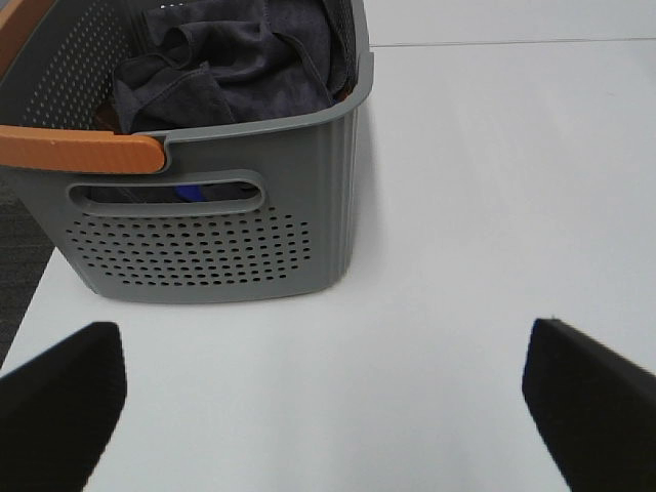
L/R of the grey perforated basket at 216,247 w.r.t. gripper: Left.
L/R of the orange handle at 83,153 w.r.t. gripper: Left.
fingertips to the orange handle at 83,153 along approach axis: 17.4 cm.
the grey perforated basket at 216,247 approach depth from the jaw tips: 23.0 cm.
